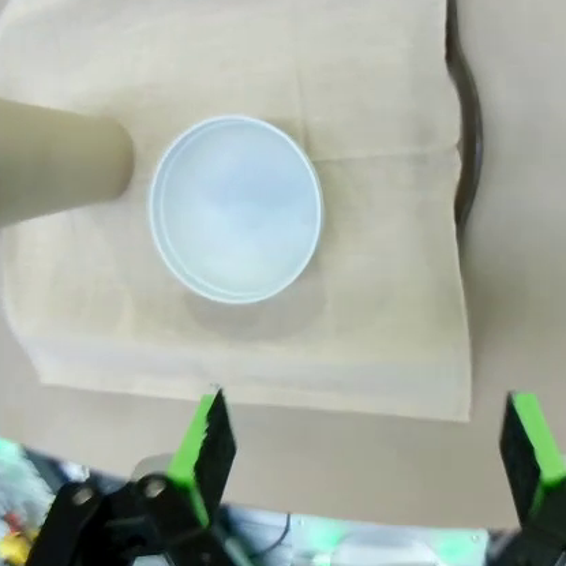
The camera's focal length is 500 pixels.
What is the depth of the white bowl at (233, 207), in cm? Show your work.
Actual span ≈ 11.4 cm
Opposite edges: (235, 116), (235, 303)
Span in pixels = 303 - 116 = 187 px
Distance from the camera = focal length * actual span / span in pixels = 500 * 11.4 / 187 = 30.5 cm
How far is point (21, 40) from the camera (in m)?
0.336
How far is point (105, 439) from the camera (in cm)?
41.7
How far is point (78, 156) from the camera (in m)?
0.281
